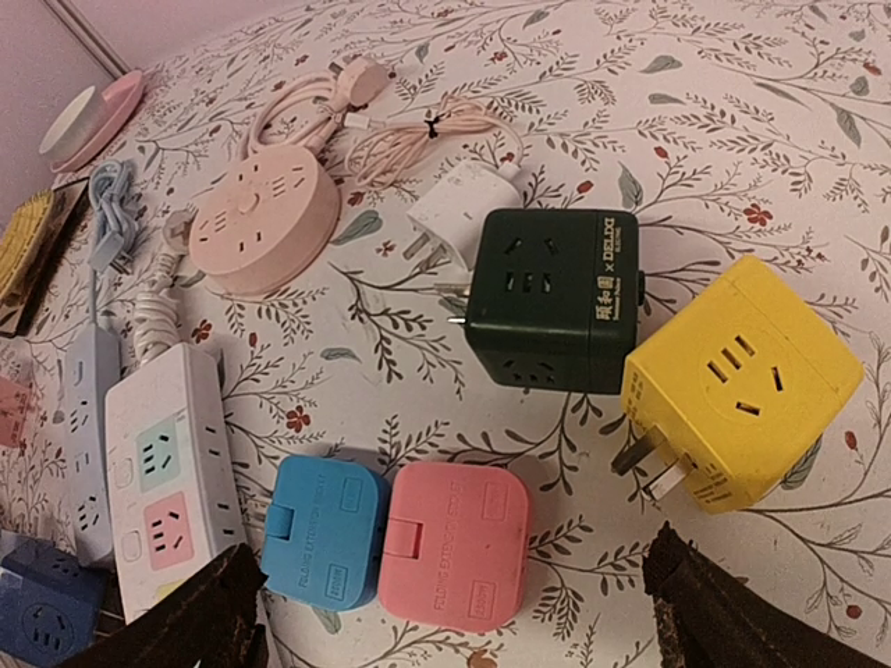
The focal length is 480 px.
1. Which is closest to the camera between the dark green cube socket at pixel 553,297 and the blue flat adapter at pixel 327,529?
The dark green cube socket
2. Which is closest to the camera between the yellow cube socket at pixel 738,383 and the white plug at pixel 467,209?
The yellow cube socket
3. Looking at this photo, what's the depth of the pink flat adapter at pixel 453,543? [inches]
6.5 in
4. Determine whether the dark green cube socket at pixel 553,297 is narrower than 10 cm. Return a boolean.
True
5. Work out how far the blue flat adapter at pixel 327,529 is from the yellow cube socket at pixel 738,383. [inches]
6.4 in
